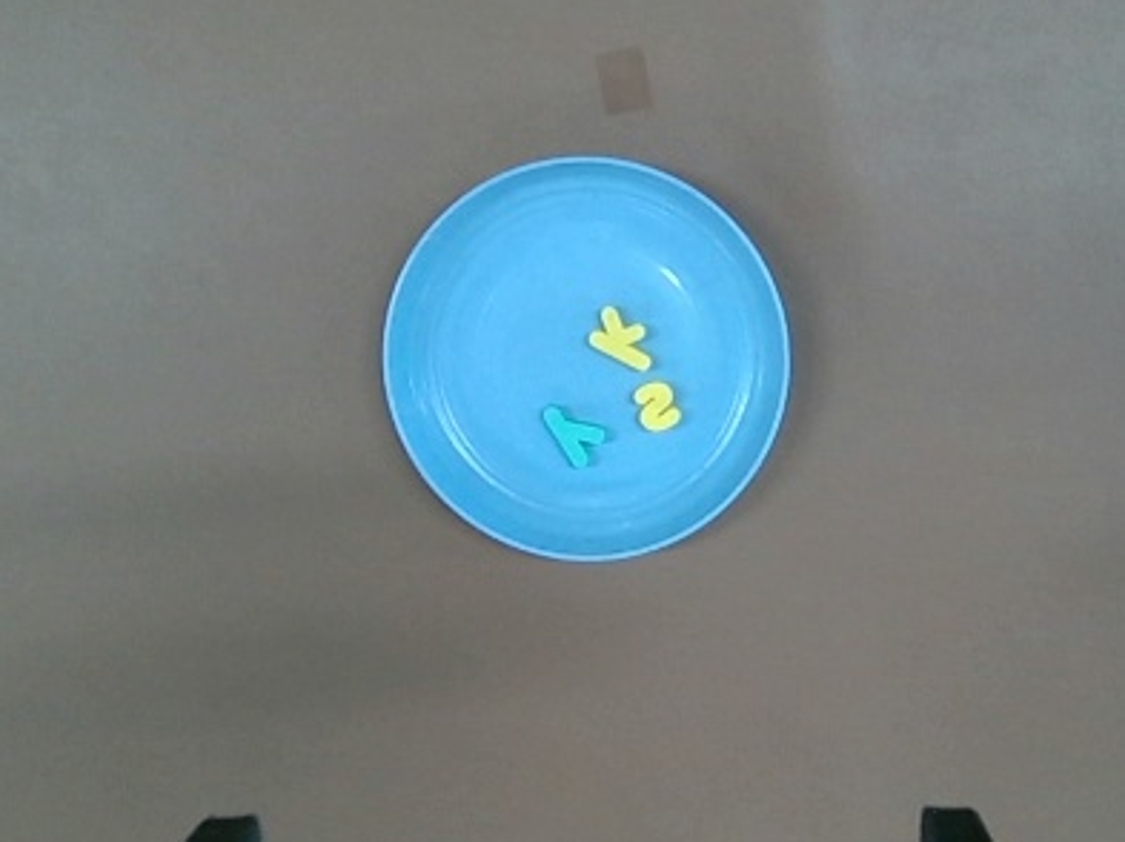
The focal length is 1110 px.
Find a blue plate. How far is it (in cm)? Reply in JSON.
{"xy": [573, 451], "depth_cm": 56.2}
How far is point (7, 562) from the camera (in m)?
0.58
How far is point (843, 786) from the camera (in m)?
0.59
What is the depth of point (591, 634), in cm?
58.4
